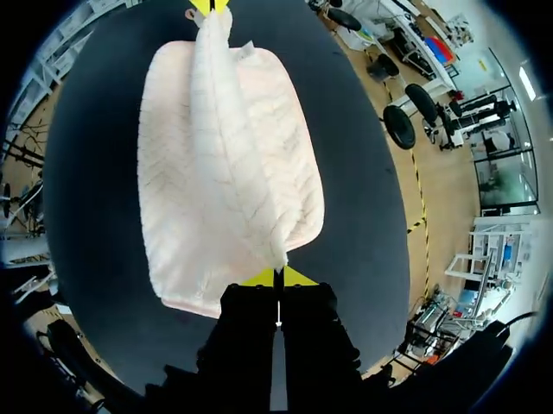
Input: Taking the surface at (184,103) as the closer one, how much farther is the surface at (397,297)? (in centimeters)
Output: 11.3
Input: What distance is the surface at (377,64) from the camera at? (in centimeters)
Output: 110.7
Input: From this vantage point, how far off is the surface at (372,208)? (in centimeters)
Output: 27.2
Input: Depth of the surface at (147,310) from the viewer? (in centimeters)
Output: 17.1
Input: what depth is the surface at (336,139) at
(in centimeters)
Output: 26.1
